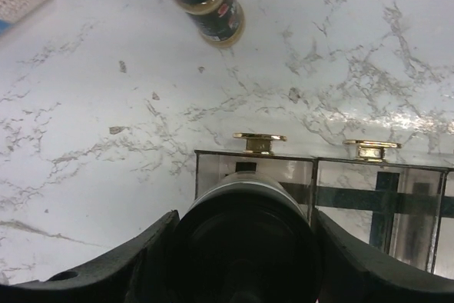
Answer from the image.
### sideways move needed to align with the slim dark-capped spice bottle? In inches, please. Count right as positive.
-0.8

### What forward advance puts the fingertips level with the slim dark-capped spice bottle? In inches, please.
5.1

